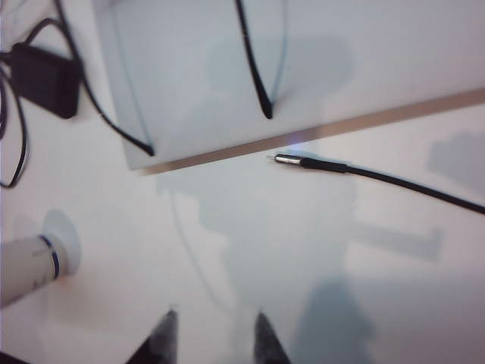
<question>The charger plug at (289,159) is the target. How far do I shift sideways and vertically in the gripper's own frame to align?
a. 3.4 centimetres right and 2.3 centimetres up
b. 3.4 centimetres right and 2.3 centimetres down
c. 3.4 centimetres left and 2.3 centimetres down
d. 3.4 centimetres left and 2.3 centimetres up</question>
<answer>b.</answer>
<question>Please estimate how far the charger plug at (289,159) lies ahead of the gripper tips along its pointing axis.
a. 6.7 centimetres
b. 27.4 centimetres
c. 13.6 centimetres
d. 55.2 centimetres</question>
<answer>c.</answer>
